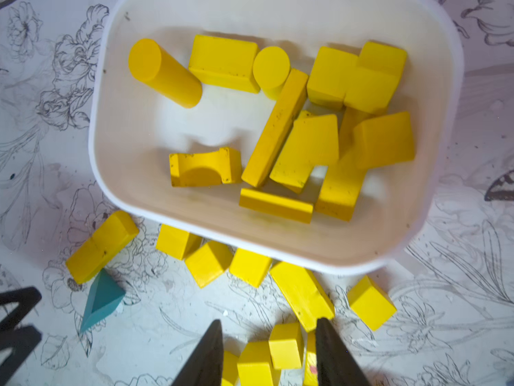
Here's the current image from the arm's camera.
If the yellow cube at pixel (371, 304) got shoved away from the yellow block at pixel (115, 233), would it move to the right from the camera's view? Answer: Yes.
Sweeping upward from the bottom border of the picture, would the yellow block at pixel (115, 233) be reached before the yellow cube at pixel (371, 304)? Answer: No.
When the yellow block at pixel (115, 233) is dragged toward the photo's centre, which side of it trails, right or left? Answer: Left.
